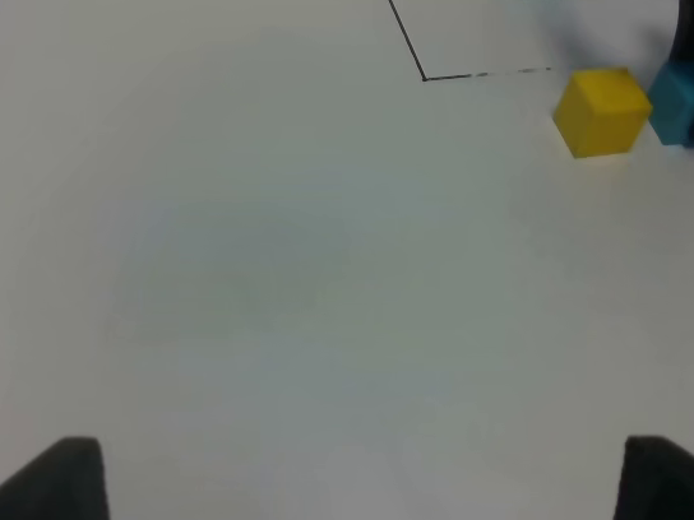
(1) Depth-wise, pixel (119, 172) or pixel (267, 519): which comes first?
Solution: pixel (267, 519)
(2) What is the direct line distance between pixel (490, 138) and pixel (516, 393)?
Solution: 18.4 centimetres
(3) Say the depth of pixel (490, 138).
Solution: 50.8 centimetres
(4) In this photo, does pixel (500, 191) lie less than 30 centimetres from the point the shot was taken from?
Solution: nope
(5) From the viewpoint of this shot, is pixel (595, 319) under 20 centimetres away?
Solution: nope
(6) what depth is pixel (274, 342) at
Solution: 40.4 centimetres
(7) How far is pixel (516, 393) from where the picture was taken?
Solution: 39.7 centimetres
